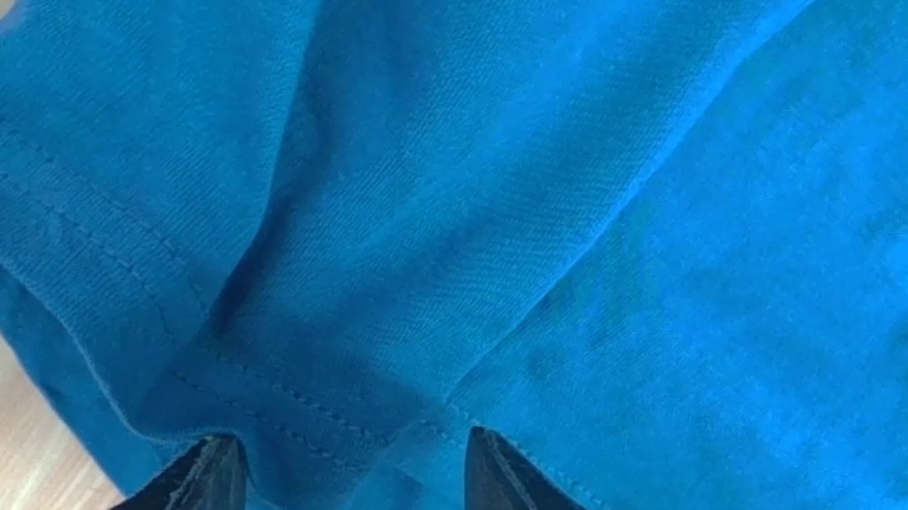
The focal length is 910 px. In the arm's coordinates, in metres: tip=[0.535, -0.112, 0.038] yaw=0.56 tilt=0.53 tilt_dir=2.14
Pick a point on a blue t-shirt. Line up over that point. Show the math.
Blue t-shirt: at (672, 152)
Where the gripper would land: (357, 415)
Offset right in the image ≈ 0.055 m
Offset up in the image ≈ 0.047 m
Image right, in the arm's axes = (cos(yaw), sin(yaw)) = (cos(0.56), sin(0.56)) = (0.847, 0.531)
Image up, in the arm's axes = (-sin(yaw), cos(yaw)) = (-0.531, 0.847)
Move = offset right * image right + offset up * image up = 0.055 * (0.847, 0.531) + 0.047 * (-0.531, 0.847) = (0.022, 0.069) m
Goal = tip + move = (0.535, -0.112) + (0.022, 0.069) = (0.557, -0.043) m
Distance to move = sqrt(0.022^2 + 0.069^2) = 0.072 m
Already lined up (within 0.02 m)? 0.072 >= 0.02, so no
